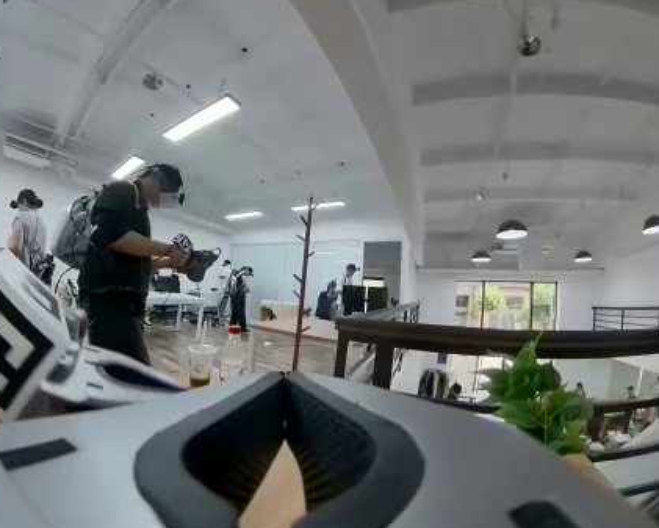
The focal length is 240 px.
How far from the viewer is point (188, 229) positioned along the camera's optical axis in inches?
231.57

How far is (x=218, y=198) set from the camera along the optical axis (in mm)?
6313

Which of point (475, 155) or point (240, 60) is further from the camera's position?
point (475, 155)

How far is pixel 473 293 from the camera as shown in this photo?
7.08 metres

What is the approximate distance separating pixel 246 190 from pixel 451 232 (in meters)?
6.66

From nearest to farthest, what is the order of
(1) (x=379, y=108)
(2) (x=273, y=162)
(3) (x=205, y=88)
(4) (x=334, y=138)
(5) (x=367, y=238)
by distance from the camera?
(1) (x=379, y=108)
(3) (x=205, y=88)
(4) (x=334, y=138)
(2) (x=273, y=162)
(5) (x=367, y=238)

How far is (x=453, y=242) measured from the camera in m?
7.30

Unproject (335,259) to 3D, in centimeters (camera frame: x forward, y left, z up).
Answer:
(613.0, -16.8, 12.0)

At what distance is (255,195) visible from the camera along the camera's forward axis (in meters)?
6.47

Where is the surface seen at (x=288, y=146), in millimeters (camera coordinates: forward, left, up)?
(4152, 714, 2236)

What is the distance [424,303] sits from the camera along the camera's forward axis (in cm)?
742.9

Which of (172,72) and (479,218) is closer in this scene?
(172,72)

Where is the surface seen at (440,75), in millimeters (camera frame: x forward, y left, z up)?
(2477, -1512, 2335)

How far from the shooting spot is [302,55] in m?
2.22

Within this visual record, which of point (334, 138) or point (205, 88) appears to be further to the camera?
point (334, 138)

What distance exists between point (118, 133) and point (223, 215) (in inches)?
142.14

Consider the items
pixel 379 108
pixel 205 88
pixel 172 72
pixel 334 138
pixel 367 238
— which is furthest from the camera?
pixel 367 238

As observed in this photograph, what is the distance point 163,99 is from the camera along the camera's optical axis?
257.0 cm

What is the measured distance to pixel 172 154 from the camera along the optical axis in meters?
4.13

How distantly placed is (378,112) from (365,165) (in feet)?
11.95

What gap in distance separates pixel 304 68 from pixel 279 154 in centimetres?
214.7

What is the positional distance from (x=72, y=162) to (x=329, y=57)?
5.65 meters

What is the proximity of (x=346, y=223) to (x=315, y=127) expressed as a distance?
2.91m
